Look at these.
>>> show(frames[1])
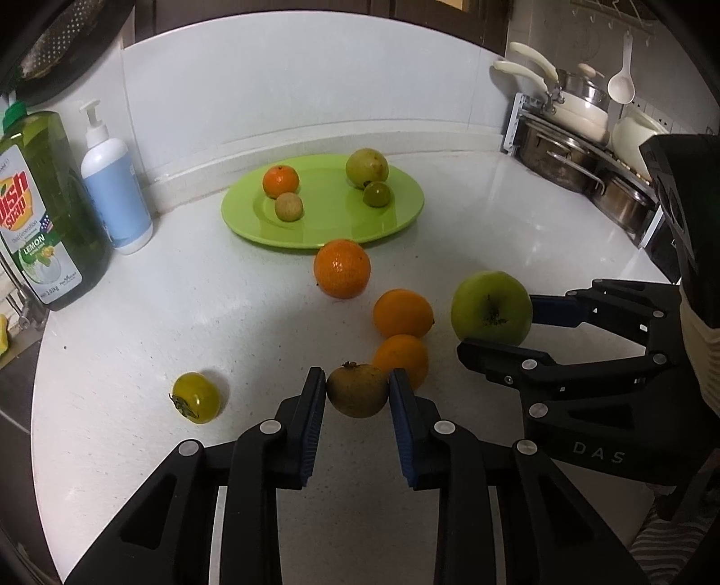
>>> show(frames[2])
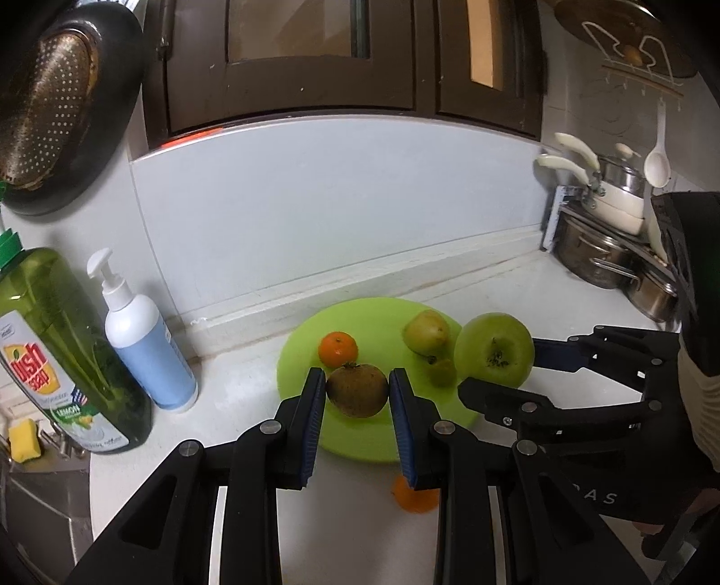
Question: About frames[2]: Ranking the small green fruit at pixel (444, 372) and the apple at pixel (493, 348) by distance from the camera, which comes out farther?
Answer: The small green fruit.

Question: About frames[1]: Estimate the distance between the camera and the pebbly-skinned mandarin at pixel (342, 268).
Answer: ~179 mm.

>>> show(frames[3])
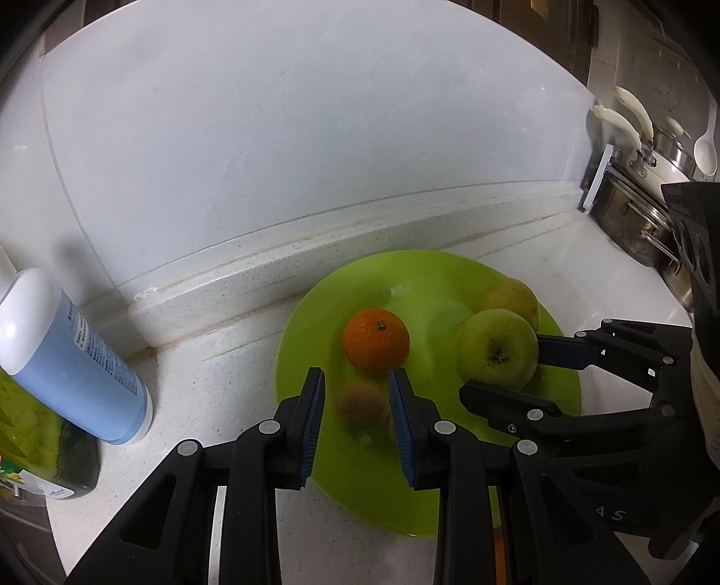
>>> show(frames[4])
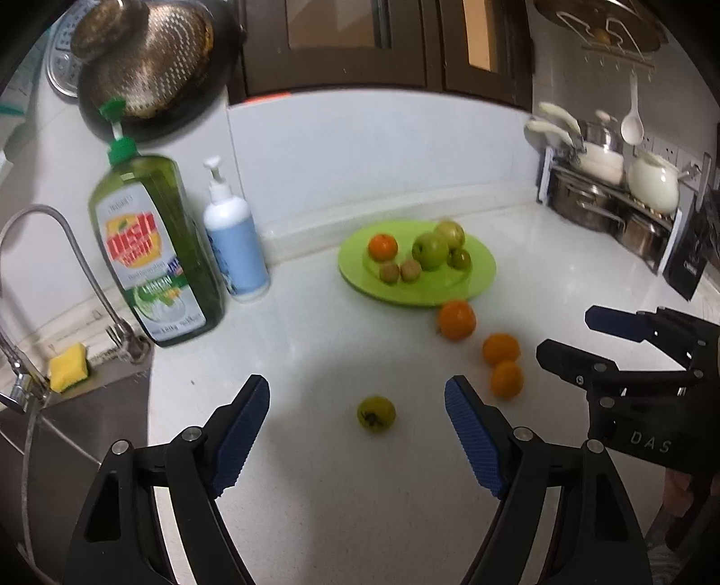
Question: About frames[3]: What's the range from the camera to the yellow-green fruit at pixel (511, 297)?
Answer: ~166 mm.

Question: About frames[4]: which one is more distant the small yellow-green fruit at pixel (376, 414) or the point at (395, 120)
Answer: The point at (395, 120).

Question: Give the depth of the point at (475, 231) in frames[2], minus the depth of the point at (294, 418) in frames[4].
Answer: 215 mm.

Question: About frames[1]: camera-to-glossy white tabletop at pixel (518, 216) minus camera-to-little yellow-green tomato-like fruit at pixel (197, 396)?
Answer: ~189 mm.

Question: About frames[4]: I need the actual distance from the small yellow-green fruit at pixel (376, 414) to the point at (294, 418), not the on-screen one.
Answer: ~74 mm.

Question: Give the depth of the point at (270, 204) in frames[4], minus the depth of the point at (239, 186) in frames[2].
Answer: 132 mm.

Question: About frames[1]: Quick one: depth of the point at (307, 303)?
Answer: ~200 mm.

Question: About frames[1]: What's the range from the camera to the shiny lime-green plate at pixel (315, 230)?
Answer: ~247 mm.

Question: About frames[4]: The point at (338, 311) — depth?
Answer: ~323 mm.

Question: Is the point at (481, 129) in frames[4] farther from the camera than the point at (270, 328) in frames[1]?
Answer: Yes.

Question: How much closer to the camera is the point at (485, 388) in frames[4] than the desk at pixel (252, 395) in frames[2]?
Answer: 43 mm.

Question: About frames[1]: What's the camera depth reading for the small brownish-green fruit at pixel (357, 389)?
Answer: ~114 mm.

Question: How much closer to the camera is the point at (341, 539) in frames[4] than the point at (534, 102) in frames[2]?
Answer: 263 mm.

